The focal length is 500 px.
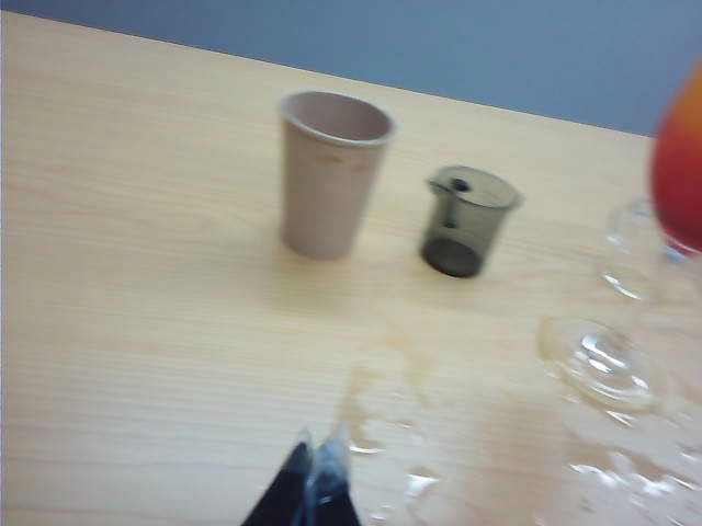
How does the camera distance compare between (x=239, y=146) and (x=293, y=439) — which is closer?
(x=293, y=439)

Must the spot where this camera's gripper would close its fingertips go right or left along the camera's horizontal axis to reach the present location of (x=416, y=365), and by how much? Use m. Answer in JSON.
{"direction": "right", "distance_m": 0.041}

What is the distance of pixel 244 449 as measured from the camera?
0.220 meters

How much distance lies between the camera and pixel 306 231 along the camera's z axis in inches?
12.79

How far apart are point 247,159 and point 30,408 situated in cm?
26.7

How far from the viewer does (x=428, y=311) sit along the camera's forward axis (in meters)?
0.321

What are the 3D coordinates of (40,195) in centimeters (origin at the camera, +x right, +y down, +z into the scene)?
(-21.2, -4.6, 33.1)

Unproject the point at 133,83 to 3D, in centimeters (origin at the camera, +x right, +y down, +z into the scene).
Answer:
(-22.8, -18.2, 50.4)

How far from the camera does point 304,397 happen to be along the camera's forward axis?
0.249 meters

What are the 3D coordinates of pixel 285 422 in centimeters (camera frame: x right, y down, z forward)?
(-3.5, 7.5, 23.5)

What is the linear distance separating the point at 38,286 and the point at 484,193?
0.943ft

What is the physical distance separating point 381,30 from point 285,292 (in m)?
0.465

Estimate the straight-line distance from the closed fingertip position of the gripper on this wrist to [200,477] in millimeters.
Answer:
135

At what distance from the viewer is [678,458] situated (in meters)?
0.268

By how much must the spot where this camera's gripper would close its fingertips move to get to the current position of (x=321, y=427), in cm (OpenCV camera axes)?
(-0.9, 4.0, 14.3)

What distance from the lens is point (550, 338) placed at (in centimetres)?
32.5

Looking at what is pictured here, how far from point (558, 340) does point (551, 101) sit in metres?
0.501

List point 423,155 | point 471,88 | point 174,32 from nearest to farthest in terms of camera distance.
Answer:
point 423,155
point 174,32
point 471,88

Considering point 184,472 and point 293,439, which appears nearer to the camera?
point 184,472

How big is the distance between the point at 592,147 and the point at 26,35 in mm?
684

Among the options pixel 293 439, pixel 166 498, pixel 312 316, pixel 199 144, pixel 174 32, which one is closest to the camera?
pixel 166 498

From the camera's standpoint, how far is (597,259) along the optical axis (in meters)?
0.421

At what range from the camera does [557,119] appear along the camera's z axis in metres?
0.714

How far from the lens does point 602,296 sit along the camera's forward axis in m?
0.378

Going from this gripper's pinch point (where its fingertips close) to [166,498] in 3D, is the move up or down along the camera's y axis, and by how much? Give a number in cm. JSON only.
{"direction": "down", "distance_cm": 5.5}

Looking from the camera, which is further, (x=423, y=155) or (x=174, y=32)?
(x=174, y=32)

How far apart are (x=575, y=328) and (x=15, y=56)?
57.6cm
